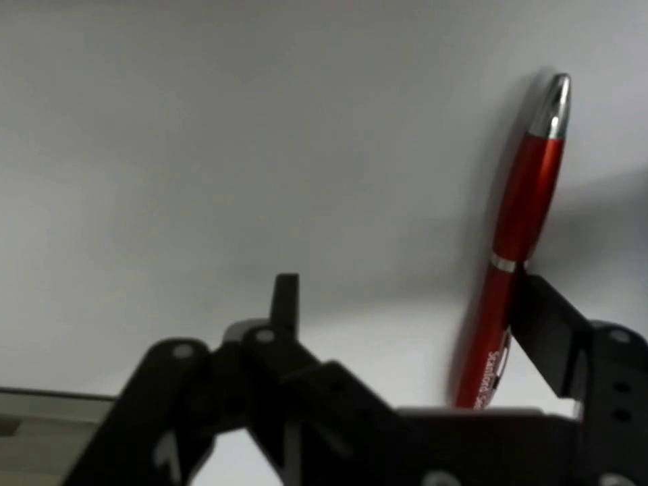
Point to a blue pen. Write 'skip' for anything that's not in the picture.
skip

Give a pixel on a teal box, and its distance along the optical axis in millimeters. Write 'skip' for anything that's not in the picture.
skip

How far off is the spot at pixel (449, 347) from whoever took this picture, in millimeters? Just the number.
189

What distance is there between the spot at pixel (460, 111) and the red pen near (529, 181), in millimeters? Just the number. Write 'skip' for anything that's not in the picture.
29

